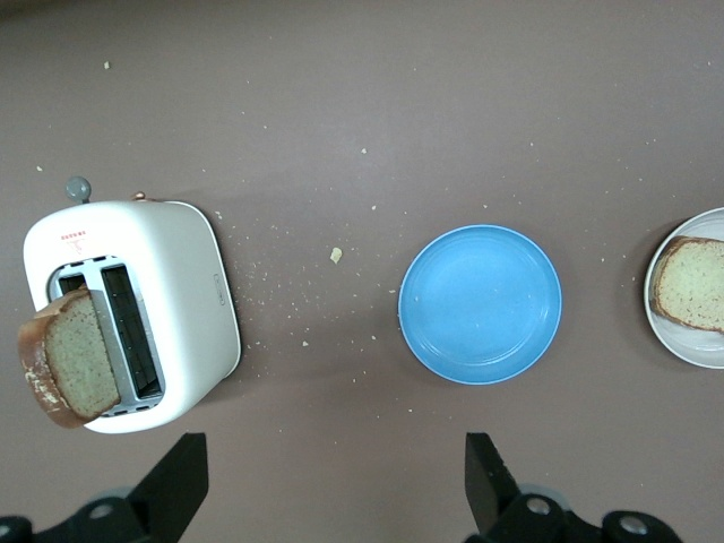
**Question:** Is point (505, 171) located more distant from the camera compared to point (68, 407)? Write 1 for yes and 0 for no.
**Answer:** 1

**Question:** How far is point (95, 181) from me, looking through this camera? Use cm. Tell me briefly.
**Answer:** About 54.8 cm from the camera.

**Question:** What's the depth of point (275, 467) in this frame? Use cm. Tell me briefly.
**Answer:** 59.1 cm or so.

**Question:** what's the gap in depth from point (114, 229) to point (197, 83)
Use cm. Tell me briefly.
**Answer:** Estimated 13.7 cm.

